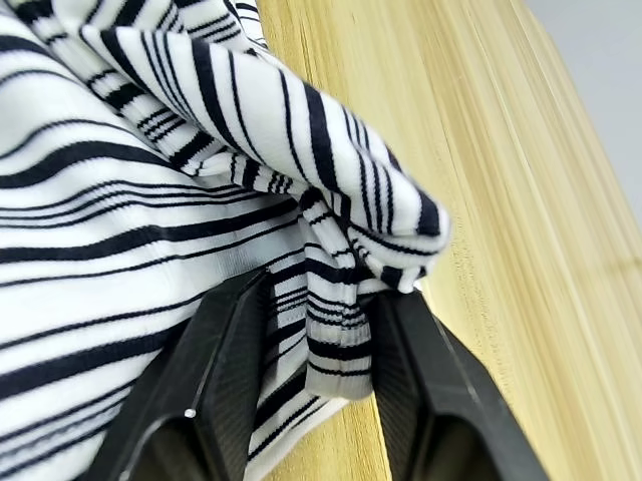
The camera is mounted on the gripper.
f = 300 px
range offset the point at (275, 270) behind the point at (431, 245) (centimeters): 3.5
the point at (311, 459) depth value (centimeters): 9.9
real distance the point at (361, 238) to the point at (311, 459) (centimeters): 7.7
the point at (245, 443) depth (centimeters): 7.0
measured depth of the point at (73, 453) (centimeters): 5.7
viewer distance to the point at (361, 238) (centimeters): 7.0
